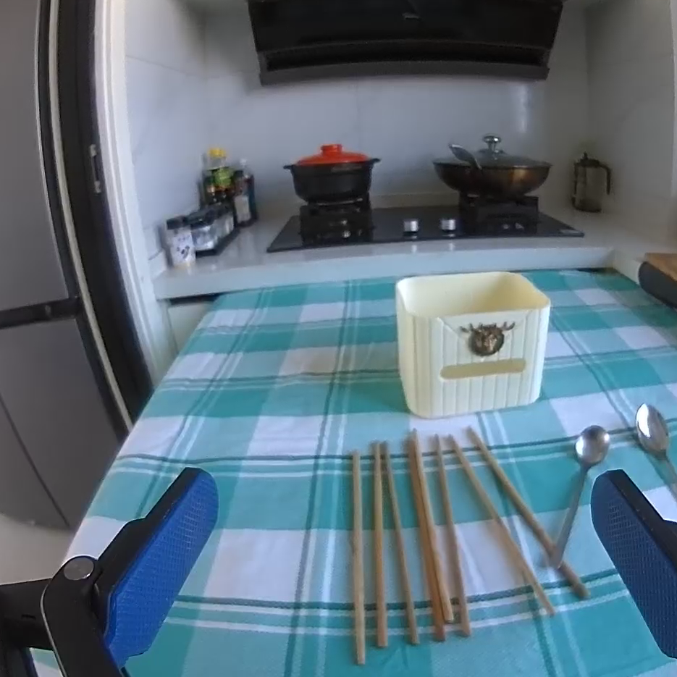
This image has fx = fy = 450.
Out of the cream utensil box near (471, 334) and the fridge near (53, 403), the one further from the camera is the fridge.
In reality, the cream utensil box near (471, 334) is 16.2 cm wide.
